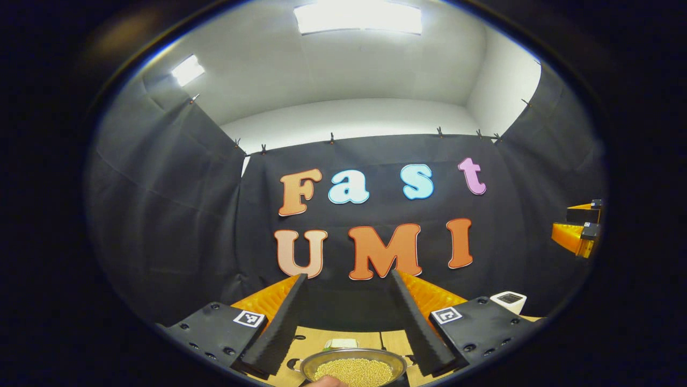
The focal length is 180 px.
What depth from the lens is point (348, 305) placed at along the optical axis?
494 millimetres

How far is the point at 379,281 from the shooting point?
20.44 inches

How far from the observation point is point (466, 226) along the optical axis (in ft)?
1.60

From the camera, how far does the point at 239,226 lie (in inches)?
27.22

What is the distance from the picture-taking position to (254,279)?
0.62m

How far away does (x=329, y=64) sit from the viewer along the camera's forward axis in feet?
3.29
